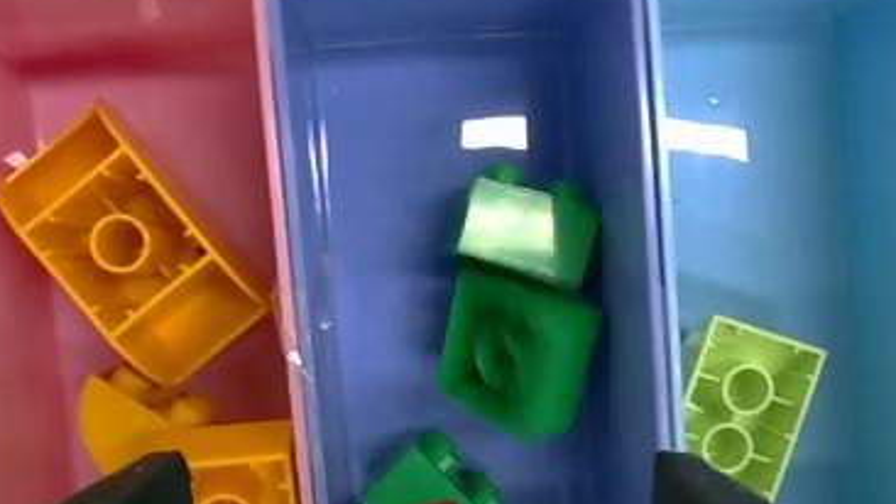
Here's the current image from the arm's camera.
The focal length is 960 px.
Gripper aimed at the periwinkle bin at (436, 59), within 8 mm?
A. Yes
B. No
-> B
What's the distance from my viewpoint to the pink bin at (1, 55)?
A. 105 mm
B. 48 mm
C. 229 mm
-> C
Which side would I find the light blue bin at (823, 50) on relative to my fingers, left or right?
A. left
B. right
-> B
Operator question: is the pink bin at (1, 55) on the right of the gripper?
A. No
B. Yes
-> A
Forward distance along the gripper's axis, fingertips to the light blue bin at (823, 50)?
A. 35 mm
B. 72 mm
C. 148 mm
-> C
